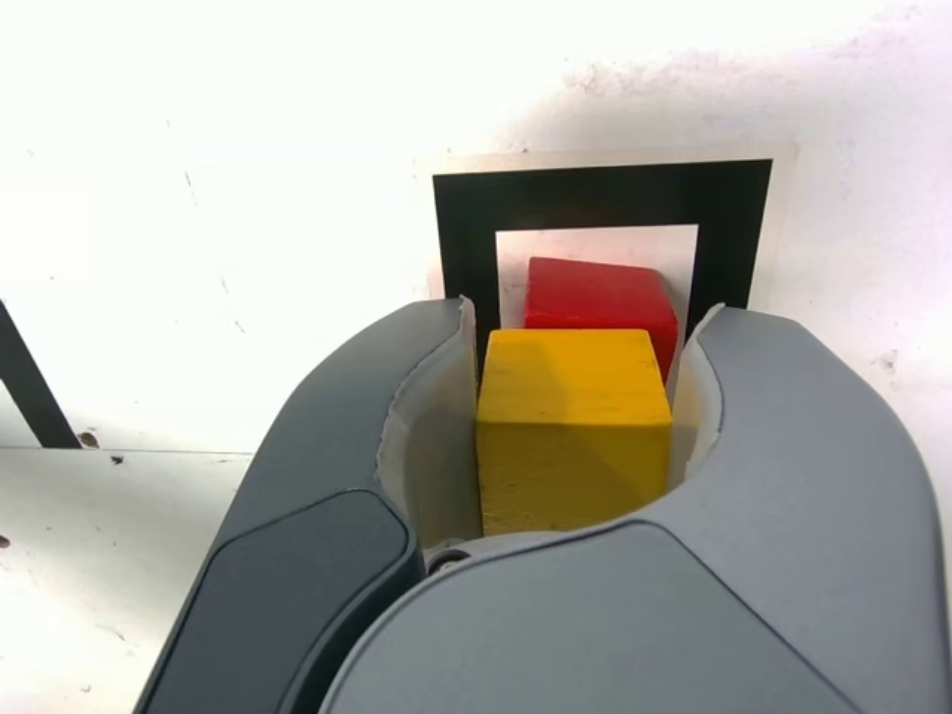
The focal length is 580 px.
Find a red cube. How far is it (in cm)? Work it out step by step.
Location: (595, 295)
Endpoints: (528, 275), (678, 333)
Span in pixels = √((678 - 528)² + (333 - 275)²) = 161 px
Physical span ≈ 4.7 cm
Depth = focal length · physical span / span in pixels = 580 · 4.7 / 161 = 16.9 cm
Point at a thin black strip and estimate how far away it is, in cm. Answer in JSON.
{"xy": [30, 380], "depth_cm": 23.6}
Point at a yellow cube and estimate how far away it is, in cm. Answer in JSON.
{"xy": [573, 424], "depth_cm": 11.6}
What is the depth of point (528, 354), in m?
0.137
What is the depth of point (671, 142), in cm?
16.3
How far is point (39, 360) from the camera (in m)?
0.230
